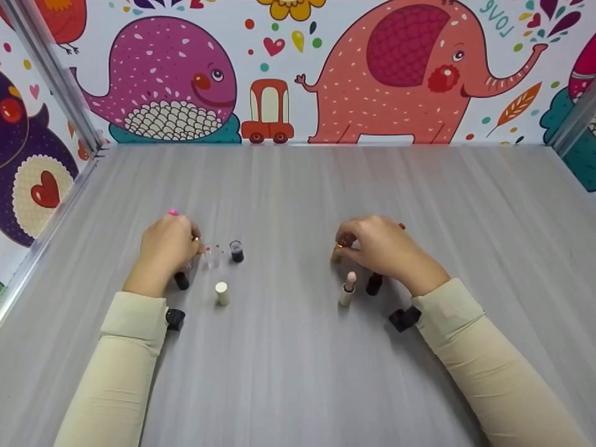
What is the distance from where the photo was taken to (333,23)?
0.649m

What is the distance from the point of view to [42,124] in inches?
26.99

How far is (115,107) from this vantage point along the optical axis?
778 mm

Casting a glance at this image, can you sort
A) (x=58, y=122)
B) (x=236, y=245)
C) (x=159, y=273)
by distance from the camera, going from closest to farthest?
(x=159, y=273), (x=236, y=245), (x=58, y=122)

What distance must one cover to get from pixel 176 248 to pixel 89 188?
39.4 cm

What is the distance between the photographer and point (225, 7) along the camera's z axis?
622 millimetres

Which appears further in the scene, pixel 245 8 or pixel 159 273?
pixel 245 8

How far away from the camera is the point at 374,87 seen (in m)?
0.749

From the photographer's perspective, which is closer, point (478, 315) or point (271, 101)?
point (478, 315)

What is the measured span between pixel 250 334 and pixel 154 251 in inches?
7.67

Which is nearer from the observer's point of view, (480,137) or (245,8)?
(245,8)

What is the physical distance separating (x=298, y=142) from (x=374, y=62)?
10.15 inches

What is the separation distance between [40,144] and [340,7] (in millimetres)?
700

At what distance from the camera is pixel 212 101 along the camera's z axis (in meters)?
0.769

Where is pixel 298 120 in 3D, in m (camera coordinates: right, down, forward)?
(0.000, -0.258, 0.811)

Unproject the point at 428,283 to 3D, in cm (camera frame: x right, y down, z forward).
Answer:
(17.1, 7.8, 44.0)

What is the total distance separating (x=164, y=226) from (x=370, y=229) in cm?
31.4

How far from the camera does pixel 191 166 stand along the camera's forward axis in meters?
0.758

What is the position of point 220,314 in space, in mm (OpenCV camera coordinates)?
(-129, 150, 530)

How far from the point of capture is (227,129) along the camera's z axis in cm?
82.6

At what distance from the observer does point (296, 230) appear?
0.646 metres

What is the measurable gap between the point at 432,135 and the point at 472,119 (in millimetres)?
94

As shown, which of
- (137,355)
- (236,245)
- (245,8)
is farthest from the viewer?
(245,8)
